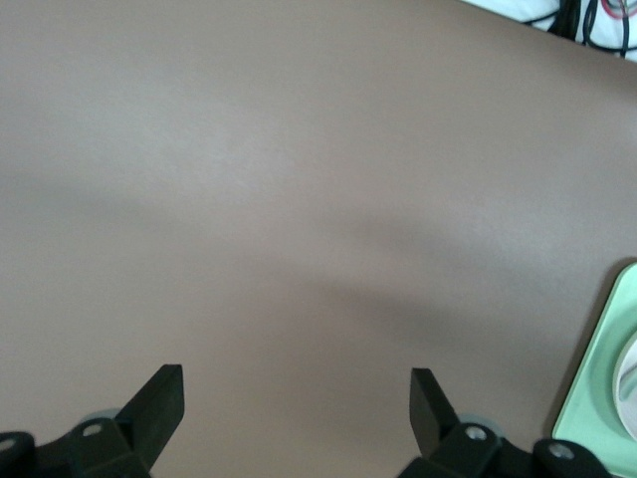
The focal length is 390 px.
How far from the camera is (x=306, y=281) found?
0.45 m

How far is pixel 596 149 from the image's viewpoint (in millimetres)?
437

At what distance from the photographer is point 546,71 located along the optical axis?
1.389 feet

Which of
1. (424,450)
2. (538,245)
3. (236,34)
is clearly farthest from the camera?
(538,245)

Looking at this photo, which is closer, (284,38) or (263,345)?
(284,38)

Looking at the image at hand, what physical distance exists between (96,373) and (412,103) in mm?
485

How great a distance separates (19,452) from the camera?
9.4cm

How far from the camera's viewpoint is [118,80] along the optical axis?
41.5 centimetres

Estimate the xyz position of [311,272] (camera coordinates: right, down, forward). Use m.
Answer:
(-0.012, 0.034, 0.449)

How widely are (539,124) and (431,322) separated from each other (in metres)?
0.26

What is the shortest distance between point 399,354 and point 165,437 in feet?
1.21

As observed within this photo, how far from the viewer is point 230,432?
0.47 meters

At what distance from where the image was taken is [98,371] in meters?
0.46

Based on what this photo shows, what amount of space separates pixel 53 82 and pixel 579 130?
0.58 metres

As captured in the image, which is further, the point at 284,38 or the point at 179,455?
the point at 179,455

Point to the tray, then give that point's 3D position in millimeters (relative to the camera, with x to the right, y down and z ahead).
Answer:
(608, 367), at (354, 154, 471)

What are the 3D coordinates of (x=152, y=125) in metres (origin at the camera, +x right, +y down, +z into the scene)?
(-0.186, -0.129, 0.422)

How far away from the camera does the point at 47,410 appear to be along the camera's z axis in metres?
0.46
